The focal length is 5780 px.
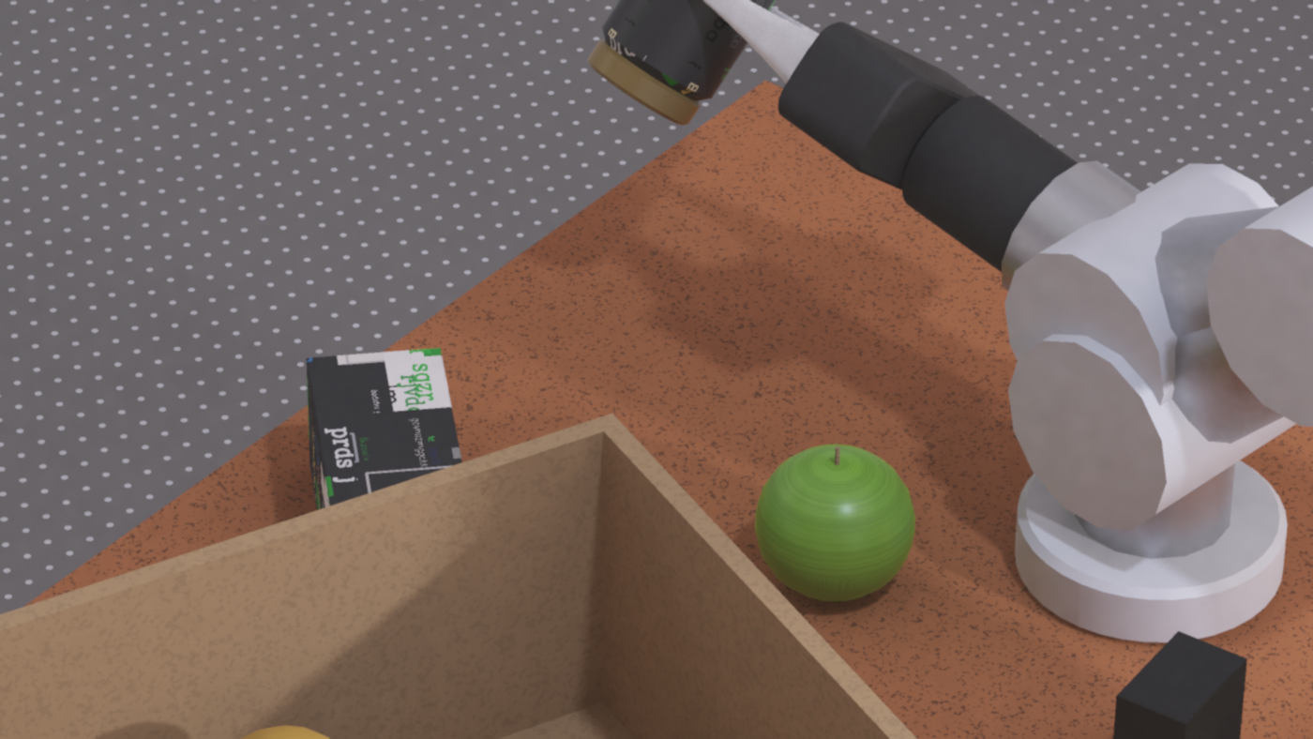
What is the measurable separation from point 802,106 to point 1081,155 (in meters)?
1.637

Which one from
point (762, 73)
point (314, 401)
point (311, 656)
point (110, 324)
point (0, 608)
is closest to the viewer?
point (311, 656)

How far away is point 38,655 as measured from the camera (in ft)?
8.705

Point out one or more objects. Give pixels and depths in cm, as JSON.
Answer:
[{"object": "jar", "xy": [668, 53], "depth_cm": 298.9}]

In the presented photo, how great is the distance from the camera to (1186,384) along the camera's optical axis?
9.230 ft

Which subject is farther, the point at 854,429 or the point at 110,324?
the point at 110,324

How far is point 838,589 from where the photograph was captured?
289.8cm

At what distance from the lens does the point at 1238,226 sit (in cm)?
278.7

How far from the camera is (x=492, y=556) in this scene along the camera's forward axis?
276.7 cm

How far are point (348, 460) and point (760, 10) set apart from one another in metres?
0.311

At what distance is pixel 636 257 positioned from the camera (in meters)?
3.175

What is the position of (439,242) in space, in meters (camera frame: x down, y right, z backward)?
(-0.097, -0.165, -4.407)

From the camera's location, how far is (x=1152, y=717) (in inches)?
108.52

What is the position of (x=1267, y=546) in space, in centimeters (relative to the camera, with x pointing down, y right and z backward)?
(8.9, 30.8, -291.3)

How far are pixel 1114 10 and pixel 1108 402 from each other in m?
1.876

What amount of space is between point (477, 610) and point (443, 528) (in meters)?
0.059

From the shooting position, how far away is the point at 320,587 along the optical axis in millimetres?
2721

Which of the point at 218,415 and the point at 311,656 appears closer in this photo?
the point at 311,656
